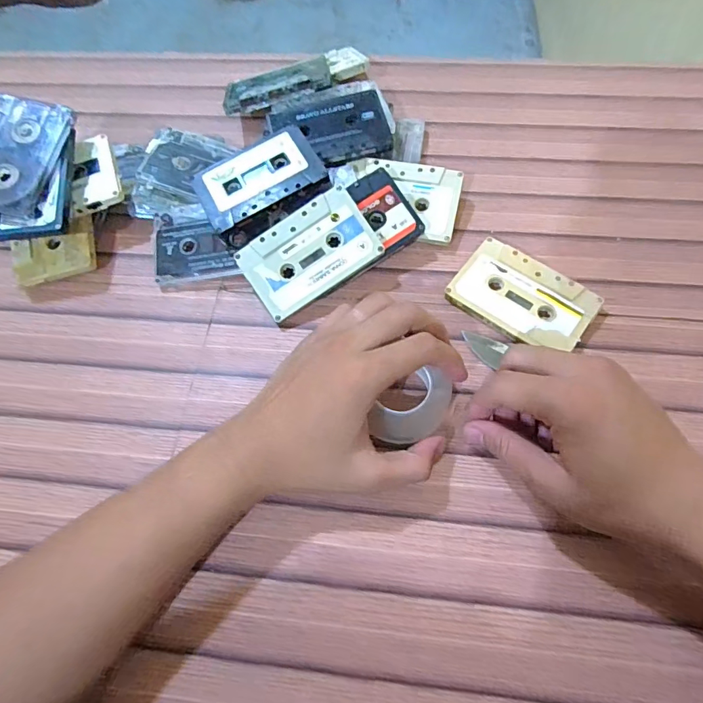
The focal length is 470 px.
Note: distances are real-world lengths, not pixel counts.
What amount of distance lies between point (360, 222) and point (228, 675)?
30.3cm

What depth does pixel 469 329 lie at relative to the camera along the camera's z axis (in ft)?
1.127

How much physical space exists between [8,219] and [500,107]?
43.8cm

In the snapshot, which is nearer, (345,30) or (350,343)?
(350,343)

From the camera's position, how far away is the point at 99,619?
0.242 m

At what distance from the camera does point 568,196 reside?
0.388 metres

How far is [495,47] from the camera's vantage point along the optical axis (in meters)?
1.579

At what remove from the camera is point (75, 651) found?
0.238 m

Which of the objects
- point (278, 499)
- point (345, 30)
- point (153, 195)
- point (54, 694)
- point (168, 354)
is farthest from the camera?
point (345, 30)

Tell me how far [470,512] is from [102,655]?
8.38 inches

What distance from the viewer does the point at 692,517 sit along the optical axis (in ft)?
0.710

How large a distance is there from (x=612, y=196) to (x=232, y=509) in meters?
0.382

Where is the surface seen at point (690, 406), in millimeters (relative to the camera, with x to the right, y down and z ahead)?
(232, 37, 308)

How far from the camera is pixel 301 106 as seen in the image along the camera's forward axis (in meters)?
0.422

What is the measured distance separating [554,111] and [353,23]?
5.572 feet

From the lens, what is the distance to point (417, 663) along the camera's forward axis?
26.5 centimetres

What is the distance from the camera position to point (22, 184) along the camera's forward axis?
36.4 cm

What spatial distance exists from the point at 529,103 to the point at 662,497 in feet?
1.281

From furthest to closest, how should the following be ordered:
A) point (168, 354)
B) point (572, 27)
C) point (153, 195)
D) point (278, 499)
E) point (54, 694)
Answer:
point (572, 27) > point (153, 195) > point (168, 354) > point (278, 499) > point (54, 694)

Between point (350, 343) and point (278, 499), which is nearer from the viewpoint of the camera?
point (350, 343)

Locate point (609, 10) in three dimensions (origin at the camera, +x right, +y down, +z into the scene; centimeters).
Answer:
(58.3, -77.1, 100.3)

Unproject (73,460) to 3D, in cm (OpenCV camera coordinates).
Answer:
(-19.0, 7.4, 33.2)
